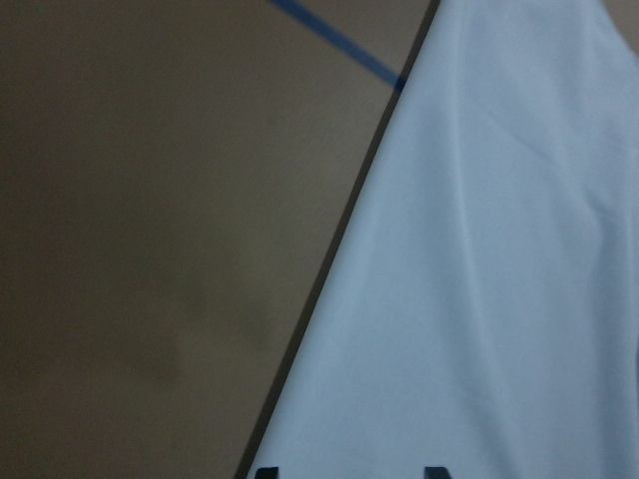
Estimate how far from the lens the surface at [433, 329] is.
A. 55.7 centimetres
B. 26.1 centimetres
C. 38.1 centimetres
B. 26.1 centimetres
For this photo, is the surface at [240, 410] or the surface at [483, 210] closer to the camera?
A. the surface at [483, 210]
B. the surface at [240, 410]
B. the surface at [240, 410]
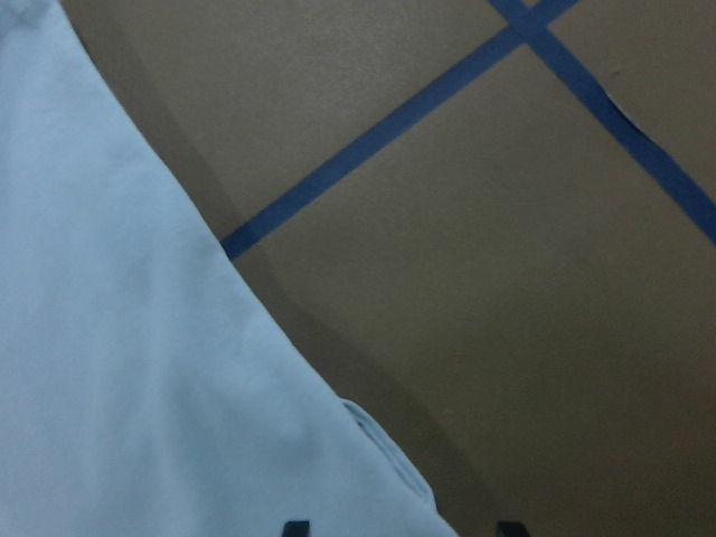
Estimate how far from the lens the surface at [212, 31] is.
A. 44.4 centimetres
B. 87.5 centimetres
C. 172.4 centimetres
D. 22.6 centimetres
D. 22.6 centimetres
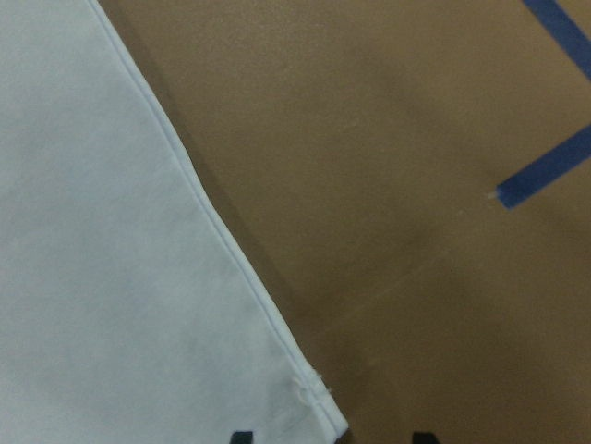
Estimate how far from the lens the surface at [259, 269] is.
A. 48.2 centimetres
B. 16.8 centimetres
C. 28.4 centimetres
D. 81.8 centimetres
B. 16.8 centimetres
